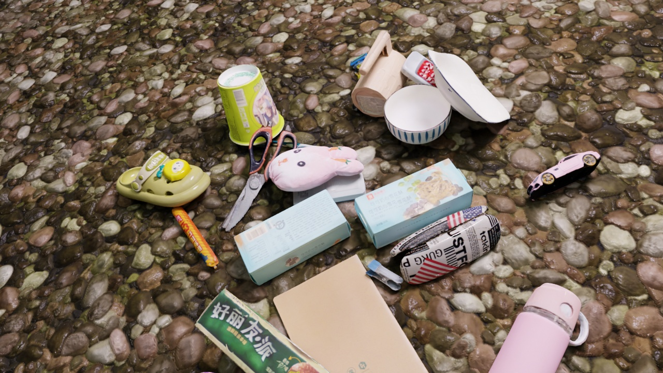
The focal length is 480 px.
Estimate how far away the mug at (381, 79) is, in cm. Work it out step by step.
Edge pixels: (397, 51), (361, 112)
Physical size ≈ 13.3 cm
Size in pixels = √((397 - 361)² + (112 - 51)²) = 71 px
Depth = focal length · physical size / size in pixels = 480 · 13.3 / 71 = 89.9 cm
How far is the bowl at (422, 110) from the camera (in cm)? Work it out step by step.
Edge pixels: (384, 112), (451, 112)
Physical size ≈ 12.0 cm
Size in pixels = 451 - 384 = 67 px
Depth = focal length · physical size / size in pixels = 480 · 12.0 / 67 = 86.0 cm
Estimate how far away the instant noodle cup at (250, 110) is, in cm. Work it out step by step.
Edge pixels: (224, 71), (247, 145)
Physical size ≈ 14.8 cm
Size in pixels = √((247 - 224)² + (145 - 71)²) = 77 px
Depth = focal length · physical size / size in pixels = 480 · 14.8 / 77 = 92.3 cm
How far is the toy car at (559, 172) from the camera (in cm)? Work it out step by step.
Edge pixels: (526, 191), (600, 155)
Physical size ≈ 12.7 cm
Size in pixels = √((600 - 526)² + (191 - 155)²) = 82 px
Depth = focal length · physical size / size in pixels = 480 · 12.7 / 82 = 74.3 cm
